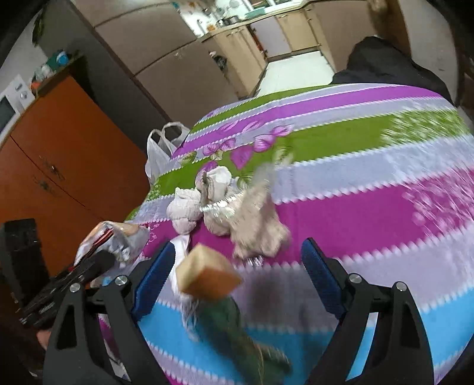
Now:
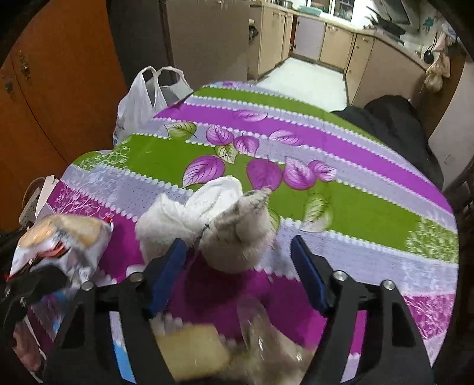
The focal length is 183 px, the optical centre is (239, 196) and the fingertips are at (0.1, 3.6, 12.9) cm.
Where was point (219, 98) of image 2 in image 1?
[206, 127]
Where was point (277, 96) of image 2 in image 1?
[244, 103]
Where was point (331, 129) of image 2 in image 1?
[287, 100]
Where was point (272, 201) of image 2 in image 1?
[248, 165]
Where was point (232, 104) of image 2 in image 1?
[215, 126]
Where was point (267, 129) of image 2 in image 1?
[240, 128]
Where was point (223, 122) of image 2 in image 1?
[211, 140]
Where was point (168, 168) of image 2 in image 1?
[185, 182]
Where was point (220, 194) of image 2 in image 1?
[215, 178]
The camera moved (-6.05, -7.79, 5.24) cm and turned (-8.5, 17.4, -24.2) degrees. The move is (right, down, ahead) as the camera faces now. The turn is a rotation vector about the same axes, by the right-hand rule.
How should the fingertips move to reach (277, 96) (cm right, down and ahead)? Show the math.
Match in image 1: (244, 103)
Lens distortion: significant, but it mostly cancels in the depth
Without the rotation = (244, 103) rotated by (8.5, -17.4, 24.2) degrees = (235, 65)
Parallax in x = 235 - 277 = -42 px
Pixels from centre = 235 - 239 = -4 px
Depth = (focal length * move right - pixels from centre * move ahead) / parallax = (183 * (-6.05) - (-4) * 5.24) / (-42) = (-1107.15 - (-20.96)) / (-42) = -1086.19 / (-42) = 25.9 cm
Right of the camera: about 6.3 cm
Down from the camera: about -16.0 cm
Offset = (right, down, depth) - fingertips = (6.3, -16.0, 25.9) - (0.1, 3.6, 12.9) = (6.2, -19.6, 13.0) cm
Would the fingertips close on that exact spot? no
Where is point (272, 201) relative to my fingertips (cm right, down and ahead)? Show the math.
Match in image 1: (248, 165)
Lens distortion: small
Without the rotation = (248, 165) rotated by (8.5, -17.4, 24.2) degrees = (211, 131)
Parallax in y = 131 - 201 = -70 px
Pixels from centre = 131 - 196 = -65 px
Depth = (focal length * move down - pixels from centre * move ahead) / parallax = (183 * (-7.79) - (-65) * 5.24) / (-70) = (-1425.57 - (-340.6)) / (-70) = -1084.97 / (-70) = 15.5 cm
Right of the camera = (x - centre x) * depth / focal length = (272 - 239) * 15.5 / 183 = 2.8 cm
Down from the camera = (y - centre y) * depth / focal length = (201 - 196) * 15.5 / 183 = 0.4 cm
Offset = (right, down, depth) - fingertips = (2.8, 0.4, 15.5) - (0.1, 3.6, 12.9) = (2.7, -3.2, 2.6) cm
Would the fingertips close on that exact spot? no
